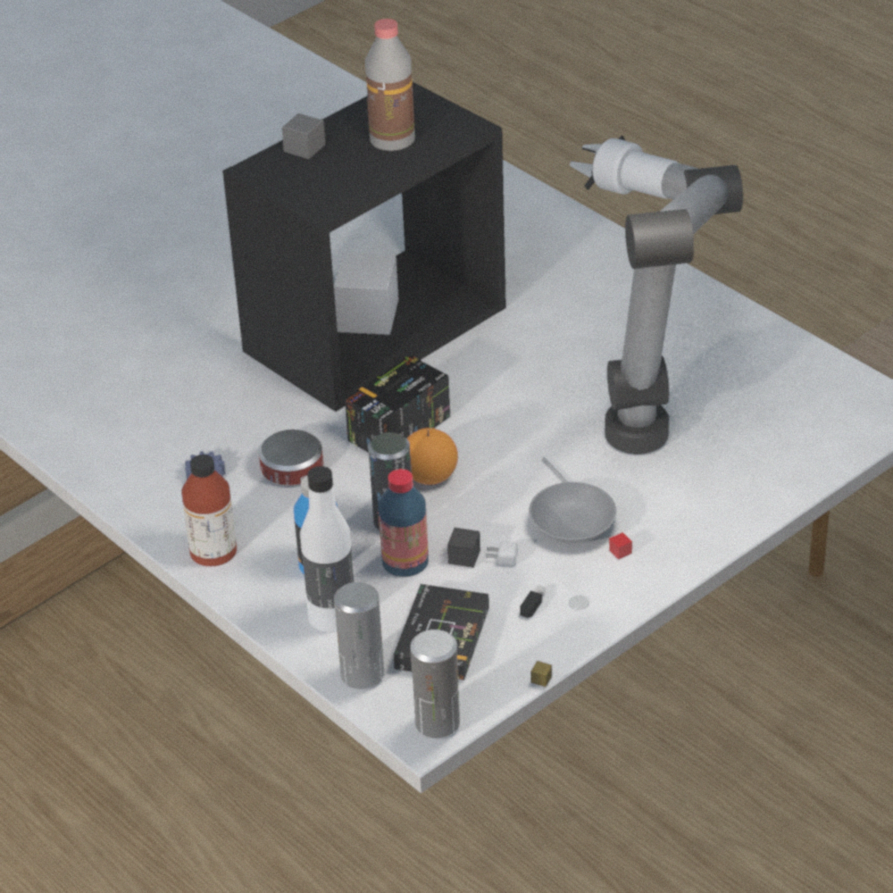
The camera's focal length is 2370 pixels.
(1) Given the can near (289,456) and the spot at (721,161), return the one closer to the camera.
Solution: That would be the can near (289,456).
(2) Given the block near (621,546) and the spot at (582,45), return the one closer to the camera.
Solution: That would be the block near (621,546).
(3) Given the spot at (538,168) and the spot at (535,512), return the one closer to the camera.
Solution: That would be the spot at (535,512).
(4) Given the cube near (541,673) and the spot at (697,262), return the one closer to the camera.
Solution: That would be the cube near (541,673).
